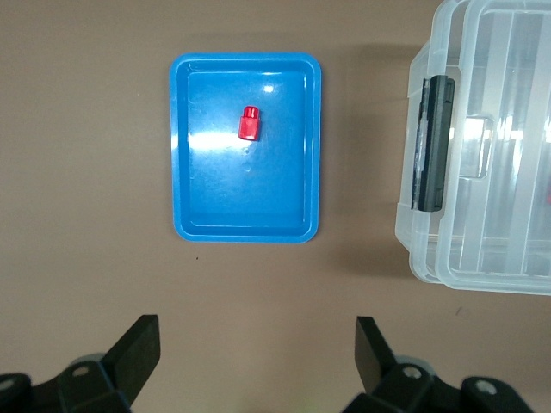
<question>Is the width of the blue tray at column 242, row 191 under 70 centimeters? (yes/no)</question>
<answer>yes</answer>
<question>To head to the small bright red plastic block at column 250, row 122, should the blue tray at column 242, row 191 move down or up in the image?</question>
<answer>up</answer>
